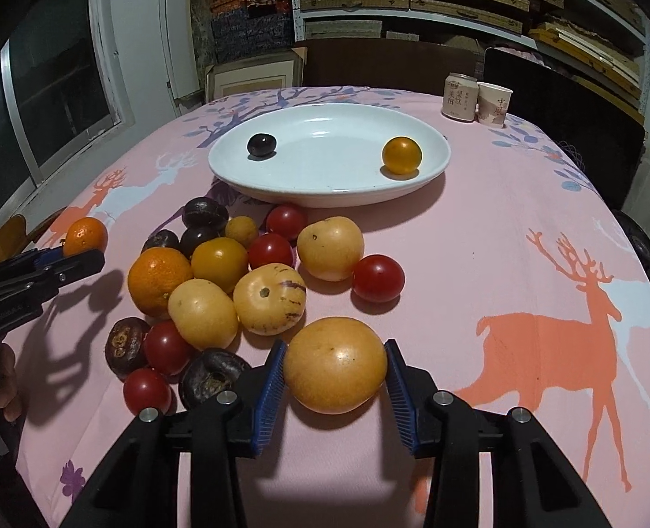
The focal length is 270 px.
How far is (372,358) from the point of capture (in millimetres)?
101

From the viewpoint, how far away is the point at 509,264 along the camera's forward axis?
0.174 meters

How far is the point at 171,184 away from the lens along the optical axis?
0.966 ft

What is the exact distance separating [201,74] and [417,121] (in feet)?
5.384

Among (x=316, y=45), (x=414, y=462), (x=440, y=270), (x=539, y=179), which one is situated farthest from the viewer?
(x=316, y=45)

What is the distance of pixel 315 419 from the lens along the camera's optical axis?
0.117 metres

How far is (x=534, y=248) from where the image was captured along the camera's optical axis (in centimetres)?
18.3

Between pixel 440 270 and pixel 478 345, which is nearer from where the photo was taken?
pixel 478 345

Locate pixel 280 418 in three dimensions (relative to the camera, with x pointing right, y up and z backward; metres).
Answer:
(-0.023, -0.077, -0.119)

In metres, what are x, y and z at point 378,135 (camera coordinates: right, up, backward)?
(0.067, 0.167, -0.320)

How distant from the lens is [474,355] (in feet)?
0.431

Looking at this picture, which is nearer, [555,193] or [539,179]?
[555,193]

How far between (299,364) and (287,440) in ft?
0.155

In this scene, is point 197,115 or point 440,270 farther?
point 197,115

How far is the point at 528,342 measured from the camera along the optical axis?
13.0 centimetres

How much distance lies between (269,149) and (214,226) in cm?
13.2

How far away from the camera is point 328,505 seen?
0.284ft

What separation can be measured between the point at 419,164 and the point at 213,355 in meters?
0.235

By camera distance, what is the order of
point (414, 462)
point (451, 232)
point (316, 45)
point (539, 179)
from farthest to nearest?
point (316, 45) → point (539, 179) → point (451, 232) → point (414, 462)

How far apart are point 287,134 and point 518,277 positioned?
0.315m

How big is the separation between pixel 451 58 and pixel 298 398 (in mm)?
1396

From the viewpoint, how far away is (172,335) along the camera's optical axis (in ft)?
0.417

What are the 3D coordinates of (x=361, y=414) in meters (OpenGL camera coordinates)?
(0.017, -0.074, -0.118)
